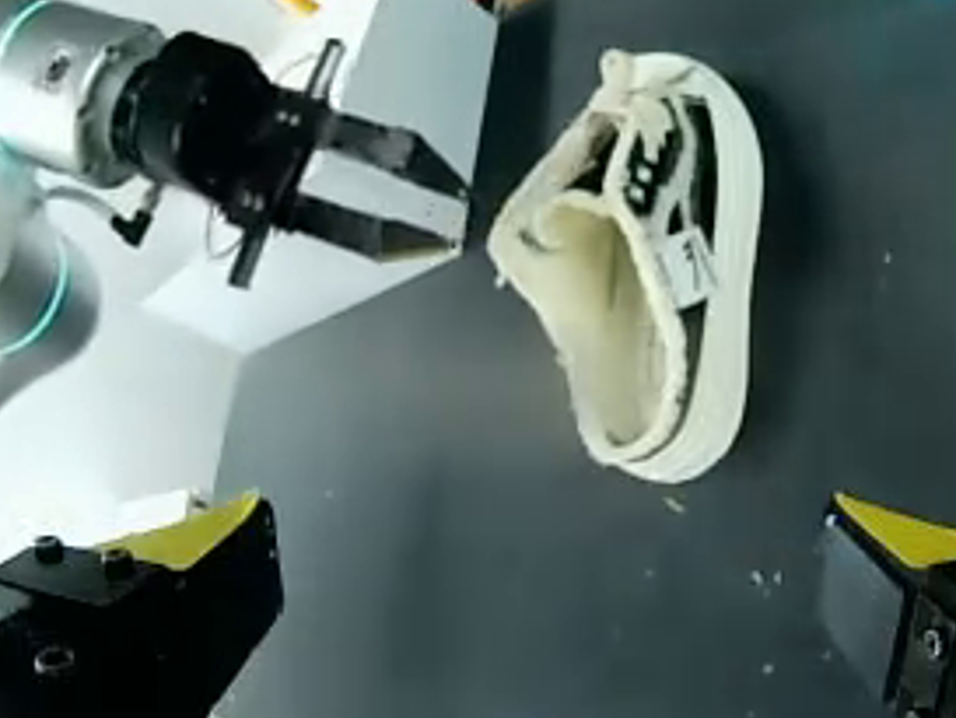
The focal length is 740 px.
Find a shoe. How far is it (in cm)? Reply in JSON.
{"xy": [646, 366], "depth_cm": 35.8}
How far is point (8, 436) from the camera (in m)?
1.185
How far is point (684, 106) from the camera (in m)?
0.390
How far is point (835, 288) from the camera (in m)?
0.349
